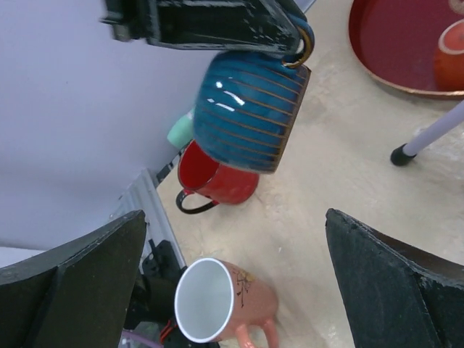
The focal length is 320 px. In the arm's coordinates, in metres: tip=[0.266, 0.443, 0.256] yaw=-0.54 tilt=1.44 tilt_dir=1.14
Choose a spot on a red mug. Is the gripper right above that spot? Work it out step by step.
Red mug: at (227, 184)
Spot straight below the gripper: (386, 310)
Error right in the image ≈ -0.142 m
Error up in the image ≈ 0.165 m
Image right, in the arm's axes = (cos(yaw), sin(yaw)) = (cos(-0.54), sin(-0.54)) = (0.858, -0.514)
Image up, in the arm's axes = (-sin(yaw), cos(yaw)) = (0.514, 0.858)
Move = error right × image right + error up × image up = -0.142 × (0.858, -0.514) + 0.165 × (0.514, 0.858) = (-0.037, 0.215) m
Target = tip + move = (0.266, 0.443) + (-0.037, 0.215) = (0.229, 0.658) m
Length of the move = √((-0.037)² + 0.215²) = 0.218 m
Lined up (within 0.02 m)? 0.218 ≥ 0.02, so no
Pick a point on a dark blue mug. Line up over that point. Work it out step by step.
Dark blue mug: at (254, 83)
Spot straight below the gripper: (386, 310)
Error right in the image ≈ 0.022 m, ignoring height (the point only appears left of the landing spot because of the viewpoint)
Error up in the image ≈ 0.084 m
Image right, in the arm's axes = (cos(yaw), sin(yaw)) = (cos(-0.54), sin(-0.54)) = (0.858, -0.514)
Image up, in the arm's axes = (-sin(yaw), cos(yaw)) = (0.514, 0.858)
Move = error right × image right + error up × image up = 0.022 × (0.858, -0.514) + 0.084 × (0.514, 0.858) = (0.062, 0.061) m
Target = tip + move = (0.266, 0.443) + (0.062, 0.061) = (0.328, 0.504) m
Length of the move = √(0.062² + 0.061²) = 0.087 m
Lined up before the move (within 0.02 m)? 0.087 ≥ 0.02, so no
